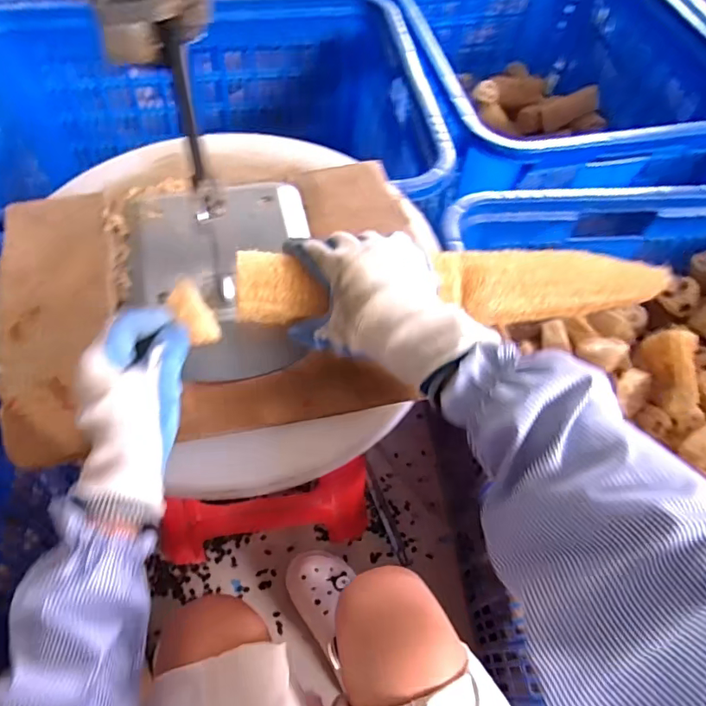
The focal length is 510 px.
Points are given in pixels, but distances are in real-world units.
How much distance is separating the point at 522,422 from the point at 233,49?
116.3 cm

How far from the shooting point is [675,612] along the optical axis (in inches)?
9.78

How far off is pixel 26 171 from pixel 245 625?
3.720 ft

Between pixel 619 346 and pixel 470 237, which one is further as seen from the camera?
pixel 470 237

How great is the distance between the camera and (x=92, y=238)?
53.3 centimetres

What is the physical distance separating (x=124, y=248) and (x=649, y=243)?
2.653 feet

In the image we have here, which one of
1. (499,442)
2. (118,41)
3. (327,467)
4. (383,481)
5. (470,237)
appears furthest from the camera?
(383,481)

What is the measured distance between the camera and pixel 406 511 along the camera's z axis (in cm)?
91.6

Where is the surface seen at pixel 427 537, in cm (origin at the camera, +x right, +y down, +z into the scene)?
(13.3, 33.9, 89.1)

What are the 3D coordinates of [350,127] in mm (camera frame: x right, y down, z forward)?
(-15, -509, 1278)

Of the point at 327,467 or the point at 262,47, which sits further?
the point at 262,47

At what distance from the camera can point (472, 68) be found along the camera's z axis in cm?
167.0

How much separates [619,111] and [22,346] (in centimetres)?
144.6

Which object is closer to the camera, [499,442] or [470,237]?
[499,442]

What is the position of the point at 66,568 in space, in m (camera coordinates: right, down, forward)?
(-0.184, 0.138, 0.291)

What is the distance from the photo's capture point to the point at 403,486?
0.95 meters

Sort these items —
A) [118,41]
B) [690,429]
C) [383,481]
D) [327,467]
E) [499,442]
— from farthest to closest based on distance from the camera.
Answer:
1. [383,481]
2. [690,429]
3. [327,467]
4. [499,442]
5. [118,41]

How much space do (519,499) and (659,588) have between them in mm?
86

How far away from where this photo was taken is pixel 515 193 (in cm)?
81.6

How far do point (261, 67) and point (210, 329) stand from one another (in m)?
1.01

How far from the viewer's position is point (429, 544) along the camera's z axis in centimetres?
88.4

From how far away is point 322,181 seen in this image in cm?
61.2

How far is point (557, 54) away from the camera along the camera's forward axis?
1.57m
